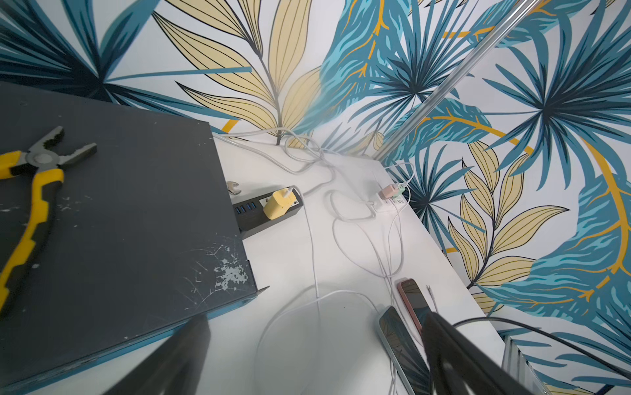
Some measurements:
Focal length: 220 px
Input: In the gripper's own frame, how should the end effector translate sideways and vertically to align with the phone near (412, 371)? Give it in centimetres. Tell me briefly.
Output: The gripper should go 17.4 cm right and 34.8 cm down.
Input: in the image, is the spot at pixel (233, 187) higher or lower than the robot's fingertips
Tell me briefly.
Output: In the image, the spot at pixel (233, 187) appears higher than the robot's fingertips.
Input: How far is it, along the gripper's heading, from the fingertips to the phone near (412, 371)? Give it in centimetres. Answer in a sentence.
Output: The remaining forward travel before the fingers are even with the phone near (412, 371) is 15.6 cm.
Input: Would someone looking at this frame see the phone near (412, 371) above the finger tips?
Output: No.
